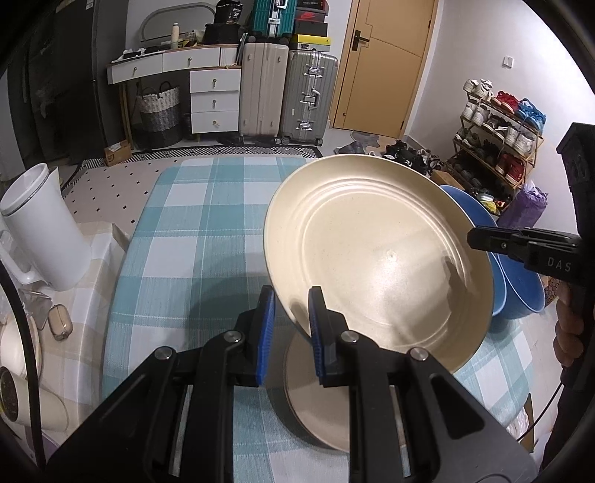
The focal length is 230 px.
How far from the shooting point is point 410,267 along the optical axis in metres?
0.177

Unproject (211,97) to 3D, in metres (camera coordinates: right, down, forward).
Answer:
(-0.650, -1.088, 1.521)

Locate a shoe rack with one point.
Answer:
[498,134]

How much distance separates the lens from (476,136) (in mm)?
1431

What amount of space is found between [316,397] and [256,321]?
0.216m

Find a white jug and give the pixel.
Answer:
[45,230]

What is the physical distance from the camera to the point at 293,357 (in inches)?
10.08

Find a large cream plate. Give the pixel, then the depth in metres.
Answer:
(376, 253), 0.182 metres

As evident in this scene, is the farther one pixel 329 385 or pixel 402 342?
pixel 402 342

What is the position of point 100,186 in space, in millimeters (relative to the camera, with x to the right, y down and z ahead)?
(-1548, -373, 1319)

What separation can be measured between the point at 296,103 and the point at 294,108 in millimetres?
52

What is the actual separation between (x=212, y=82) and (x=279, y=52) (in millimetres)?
576

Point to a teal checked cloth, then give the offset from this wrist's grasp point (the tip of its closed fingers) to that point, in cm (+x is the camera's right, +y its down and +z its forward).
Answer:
(193, 223), offset (-19.3, -5.3, 28.9)

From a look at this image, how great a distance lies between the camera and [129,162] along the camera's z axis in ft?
5.193

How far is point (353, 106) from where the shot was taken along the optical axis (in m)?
2.378

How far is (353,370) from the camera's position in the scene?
0.061 meters

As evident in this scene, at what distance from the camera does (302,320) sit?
12.2 centimetres

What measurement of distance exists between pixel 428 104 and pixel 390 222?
3.153 m

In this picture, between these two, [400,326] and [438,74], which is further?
[438,74]

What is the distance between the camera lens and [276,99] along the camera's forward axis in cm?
164.1

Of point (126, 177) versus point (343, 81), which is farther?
point (343, 81)
